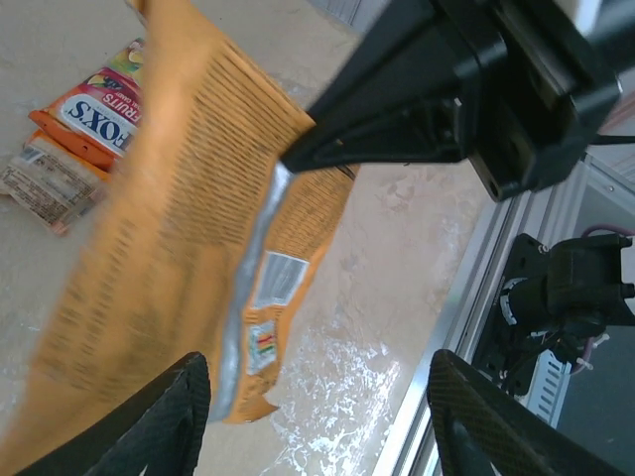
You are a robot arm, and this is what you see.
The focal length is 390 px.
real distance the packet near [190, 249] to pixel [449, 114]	4.1in.
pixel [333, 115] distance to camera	5.8in.
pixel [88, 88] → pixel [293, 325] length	13.0in.
